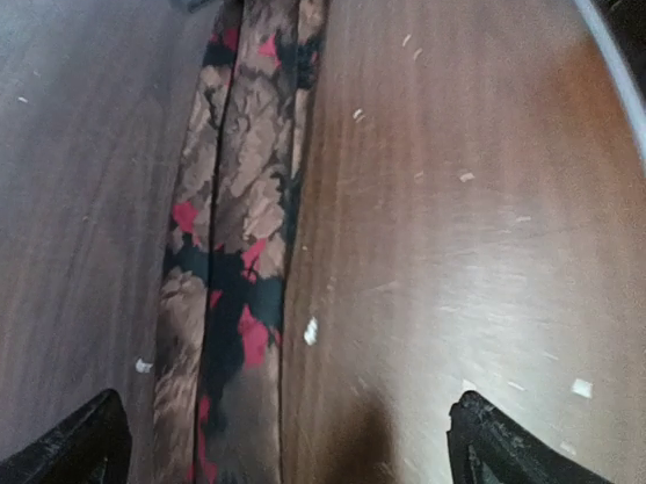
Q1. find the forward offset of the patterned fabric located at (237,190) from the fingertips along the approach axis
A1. 3.6 inches.

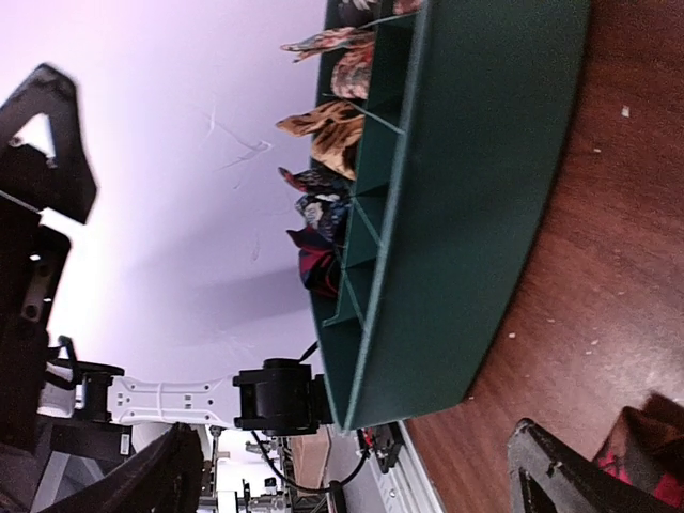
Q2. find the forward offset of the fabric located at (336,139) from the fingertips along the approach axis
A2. 8.4 inches.

